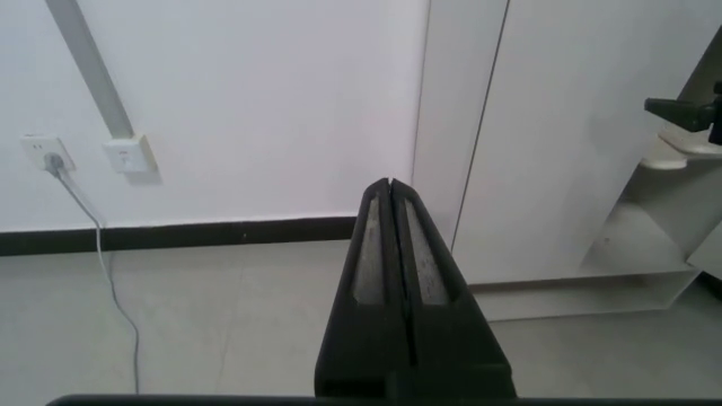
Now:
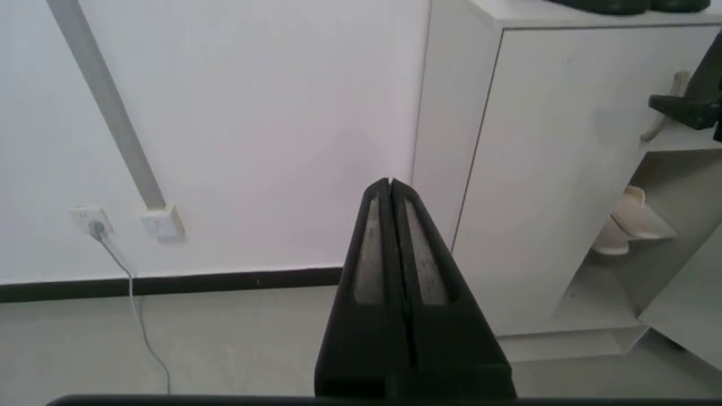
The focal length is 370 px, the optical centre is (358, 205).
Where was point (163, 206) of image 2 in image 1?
[130, 135]
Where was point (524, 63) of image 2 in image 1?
out of view
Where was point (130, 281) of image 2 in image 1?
[97, 232]
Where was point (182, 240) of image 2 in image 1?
[154, 179]
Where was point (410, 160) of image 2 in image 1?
[416, 76]
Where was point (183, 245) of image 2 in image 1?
[156, 185]
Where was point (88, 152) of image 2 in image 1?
[37, 60]
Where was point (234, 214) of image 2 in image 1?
[214, 146]
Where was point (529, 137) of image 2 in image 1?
out of view
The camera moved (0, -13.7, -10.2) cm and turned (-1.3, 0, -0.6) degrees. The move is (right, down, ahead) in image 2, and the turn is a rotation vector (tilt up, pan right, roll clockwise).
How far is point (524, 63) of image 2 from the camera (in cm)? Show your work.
Match in image 1: out of view, so can't triangulate
Depth by eye: about 35.0 cm
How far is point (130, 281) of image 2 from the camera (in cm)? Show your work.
Match in image 1: (97, 232)
Lens distortion: small
Corrected for the turn = (97, 232) rotated by (1.3, 0, 0.6) degrees = (97, 221)
Shift in y = 221 - 281 = -60 px
Pixels from centre = 221 - 205 = 16 px
Depth = (focal length * move down - pixels from centre * move ahead) / shift = (370 * (-13.7) - 16 * (-10.2)) / (-60) = (-5069 - (-163.2)) / (-60) = -4905.8 / (-60) = 81.8 cm
